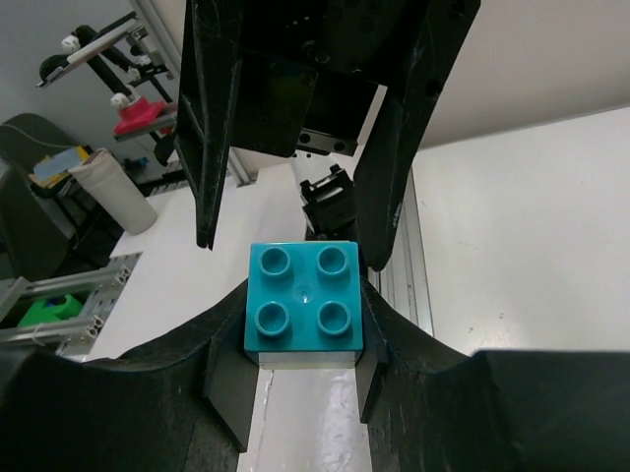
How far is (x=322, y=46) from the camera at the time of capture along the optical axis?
0.562 feet

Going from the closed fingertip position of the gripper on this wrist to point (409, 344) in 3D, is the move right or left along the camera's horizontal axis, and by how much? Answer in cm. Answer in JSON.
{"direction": "right", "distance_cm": 2.4}

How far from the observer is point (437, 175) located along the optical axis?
0.70 metres

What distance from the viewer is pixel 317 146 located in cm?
21.5

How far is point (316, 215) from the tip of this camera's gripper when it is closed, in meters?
0.38

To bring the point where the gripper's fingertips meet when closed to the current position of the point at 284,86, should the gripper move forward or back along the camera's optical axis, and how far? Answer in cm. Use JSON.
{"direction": "forward", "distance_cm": 3.2}

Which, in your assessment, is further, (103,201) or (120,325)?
(103,201)

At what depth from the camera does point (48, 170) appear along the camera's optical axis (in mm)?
2341

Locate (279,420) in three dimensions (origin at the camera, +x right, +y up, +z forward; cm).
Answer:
(-5.4, -22.8, 46.7)

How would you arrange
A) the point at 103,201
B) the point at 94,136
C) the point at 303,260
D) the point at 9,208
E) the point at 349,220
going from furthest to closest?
the point at 94,136
the point at 9,208
the point at 103,201
the point at 349,220
the point at 303,260

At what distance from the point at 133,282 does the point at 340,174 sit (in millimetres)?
491

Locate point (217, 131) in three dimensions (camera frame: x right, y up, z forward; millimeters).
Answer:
(-39, 37, 140)

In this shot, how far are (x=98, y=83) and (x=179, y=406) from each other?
109.73 inches

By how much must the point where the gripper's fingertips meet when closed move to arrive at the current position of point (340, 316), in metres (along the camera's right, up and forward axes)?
(0.010, -0.003, -0.045)

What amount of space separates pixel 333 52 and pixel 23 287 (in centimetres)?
94.1

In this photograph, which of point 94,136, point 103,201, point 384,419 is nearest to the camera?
point 384,419

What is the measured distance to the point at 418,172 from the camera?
71.8 centimetres

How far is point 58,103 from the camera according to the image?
2.42 meters

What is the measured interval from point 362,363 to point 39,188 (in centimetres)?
277.5

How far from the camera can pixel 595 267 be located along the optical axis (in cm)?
47.5

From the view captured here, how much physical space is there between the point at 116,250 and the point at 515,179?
82.1cm

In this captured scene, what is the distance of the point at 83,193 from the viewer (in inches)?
109.32

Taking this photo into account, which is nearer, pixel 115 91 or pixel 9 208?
pixel 115 91

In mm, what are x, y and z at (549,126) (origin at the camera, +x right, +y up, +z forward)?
(409, 194, 693)

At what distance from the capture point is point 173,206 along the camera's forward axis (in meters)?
0.92

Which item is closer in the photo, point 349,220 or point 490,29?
point 349,220

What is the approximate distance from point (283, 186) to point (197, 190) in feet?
2.20
